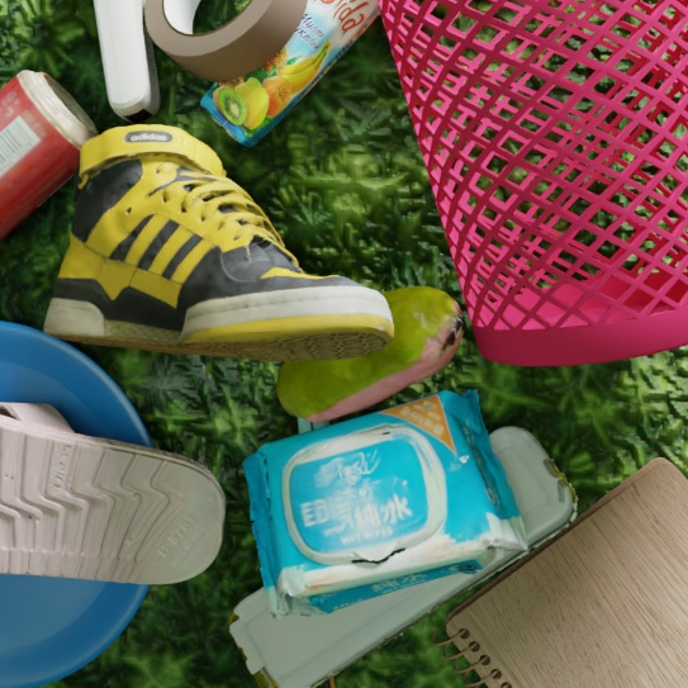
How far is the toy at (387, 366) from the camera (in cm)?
63.2
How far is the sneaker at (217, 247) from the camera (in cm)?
62.3
